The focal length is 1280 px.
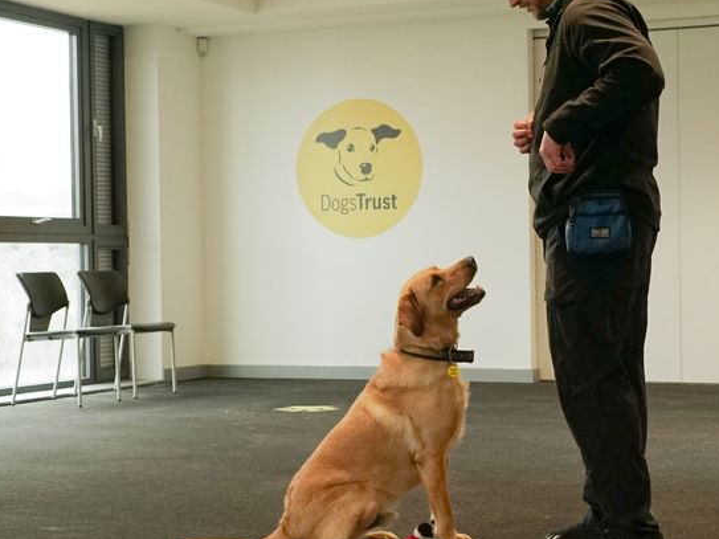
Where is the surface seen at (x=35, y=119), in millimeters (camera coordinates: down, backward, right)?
(-1095, -9412, -2371)

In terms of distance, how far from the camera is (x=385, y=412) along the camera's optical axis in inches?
141

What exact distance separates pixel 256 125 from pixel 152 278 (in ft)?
4.87

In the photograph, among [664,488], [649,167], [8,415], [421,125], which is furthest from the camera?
[421,125]

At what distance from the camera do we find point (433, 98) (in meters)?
9.73

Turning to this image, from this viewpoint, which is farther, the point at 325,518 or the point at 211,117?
the point at 211,117

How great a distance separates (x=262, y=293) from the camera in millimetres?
10328

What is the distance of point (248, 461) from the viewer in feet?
18.9

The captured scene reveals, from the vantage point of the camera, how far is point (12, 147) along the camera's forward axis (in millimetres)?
9215

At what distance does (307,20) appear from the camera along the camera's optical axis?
32.4 feet

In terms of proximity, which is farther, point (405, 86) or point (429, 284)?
point (405, 86)

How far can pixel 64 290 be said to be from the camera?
8958 mm

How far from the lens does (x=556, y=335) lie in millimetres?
3408

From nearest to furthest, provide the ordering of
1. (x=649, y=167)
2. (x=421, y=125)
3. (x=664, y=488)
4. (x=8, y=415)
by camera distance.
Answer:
(x=649, y=167) < (x=664, y=488) < (x=8, y=415) < (x=421, y=125)

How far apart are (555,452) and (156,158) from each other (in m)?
5.15

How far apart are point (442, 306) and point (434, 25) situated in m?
6.45

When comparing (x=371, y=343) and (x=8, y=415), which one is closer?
(x=8, y=415)

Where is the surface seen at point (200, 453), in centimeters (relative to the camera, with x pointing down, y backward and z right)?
(87, -605, -75)

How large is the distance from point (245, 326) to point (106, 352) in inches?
44.3

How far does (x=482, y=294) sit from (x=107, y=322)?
6552mm

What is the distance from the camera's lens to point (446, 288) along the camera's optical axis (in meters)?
3.62

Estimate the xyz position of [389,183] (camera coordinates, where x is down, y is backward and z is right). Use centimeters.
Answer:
(-66, -986, 24)

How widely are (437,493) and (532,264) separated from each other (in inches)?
241
